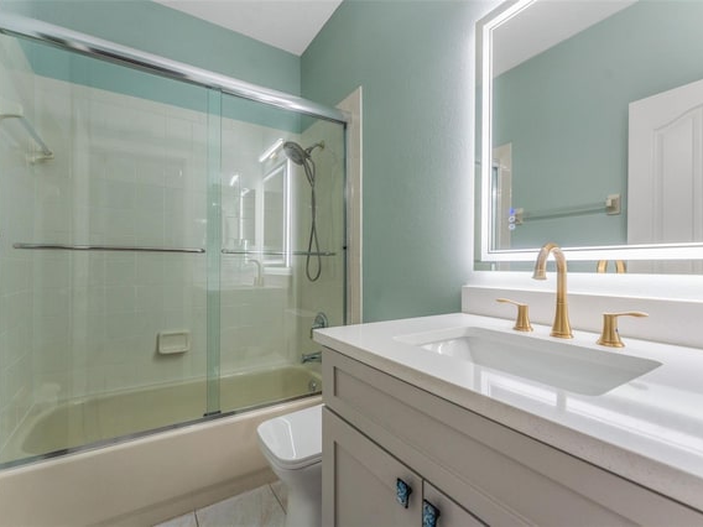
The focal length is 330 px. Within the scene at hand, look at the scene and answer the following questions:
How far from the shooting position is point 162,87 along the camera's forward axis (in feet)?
6.10

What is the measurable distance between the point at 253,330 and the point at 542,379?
1642mm

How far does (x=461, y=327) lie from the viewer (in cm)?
90

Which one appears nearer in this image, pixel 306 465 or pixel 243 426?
pixel 306 465

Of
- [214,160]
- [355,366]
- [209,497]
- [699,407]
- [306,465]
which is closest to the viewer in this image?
[699,407]

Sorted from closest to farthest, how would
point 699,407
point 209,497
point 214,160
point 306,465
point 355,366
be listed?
point 699,407 < point 355,366 < point 306,465 < point 209,497 < point 214,160

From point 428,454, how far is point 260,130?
1884mm

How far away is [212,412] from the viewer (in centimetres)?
150

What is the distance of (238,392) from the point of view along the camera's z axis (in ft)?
5.61

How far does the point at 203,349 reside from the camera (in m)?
1.95

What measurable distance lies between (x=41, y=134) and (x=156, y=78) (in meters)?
0.62

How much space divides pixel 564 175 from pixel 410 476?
2.88ft

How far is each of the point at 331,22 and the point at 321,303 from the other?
5.38 feet

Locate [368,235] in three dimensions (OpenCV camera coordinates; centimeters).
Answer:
(8, -14, 163)

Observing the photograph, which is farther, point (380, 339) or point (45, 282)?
point (45, 282)

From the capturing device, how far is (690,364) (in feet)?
1.84

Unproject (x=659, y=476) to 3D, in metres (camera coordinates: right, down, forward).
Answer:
(0.27, 0.19, 0.29)

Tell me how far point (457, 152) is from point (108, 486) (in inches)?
68.7

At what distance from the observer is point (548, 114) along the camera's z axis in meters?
0.98

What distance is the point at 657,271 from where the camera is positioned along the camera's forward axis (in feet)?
2.46

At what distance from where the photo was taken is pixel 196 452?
1357 mm

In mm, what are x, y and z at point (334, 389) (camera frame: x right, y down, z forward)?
(-40, 295, 775)

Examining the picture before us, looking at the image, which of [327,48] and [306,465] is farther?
[327,48]
